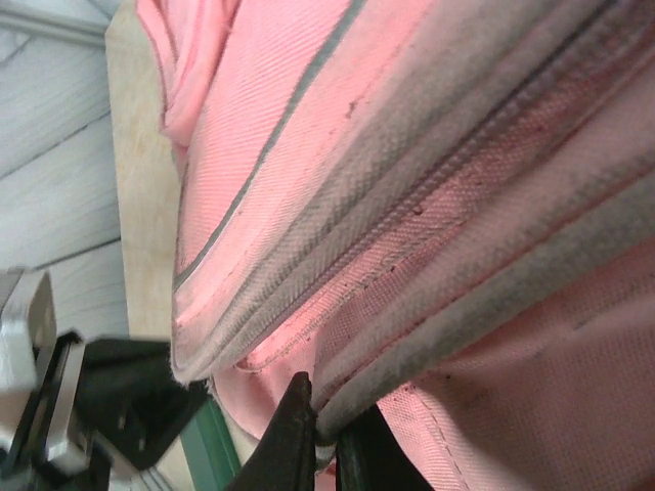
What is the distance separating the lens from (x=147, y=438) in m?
0.21

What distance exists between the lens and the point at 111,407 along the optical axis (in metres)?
0.20

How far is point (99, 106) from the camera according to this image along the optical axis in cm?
71.8

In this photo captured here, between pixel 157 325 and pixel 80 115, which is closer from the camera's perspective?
pixel 157 325

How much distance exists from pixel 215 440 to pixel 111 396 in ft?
0.75

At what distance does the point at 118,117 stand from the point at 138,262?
23.8 cm

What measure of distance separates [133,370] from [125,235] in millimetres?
504

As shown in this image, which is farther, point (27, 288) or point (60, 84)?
point (60, 84)

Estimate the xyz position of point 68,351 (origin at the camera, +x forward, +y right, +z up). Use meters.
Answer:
(0.206, -0.136, -0.056)

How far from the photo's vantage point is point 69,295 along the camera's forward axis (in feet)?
2.24

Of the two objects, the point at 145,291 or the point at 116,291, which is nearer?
the point at 145,291

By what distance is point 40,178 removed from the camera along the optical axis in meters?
0.67

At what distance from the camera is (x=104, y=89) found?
72.1 centimetres

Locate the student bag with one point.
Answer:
(430, 204)

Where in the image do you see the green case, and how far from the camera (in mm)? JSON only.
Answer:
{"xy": [209, 449], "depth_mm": 385}

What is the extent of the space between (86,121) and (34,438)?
0.69 m

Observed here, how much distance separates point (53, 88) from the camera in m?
0.68

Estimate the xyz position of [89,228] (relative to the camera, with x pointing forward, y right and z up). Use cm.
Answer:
(70.0, -42.3, 2.9)

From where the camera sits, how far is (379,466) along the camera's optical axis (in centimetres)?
6.5
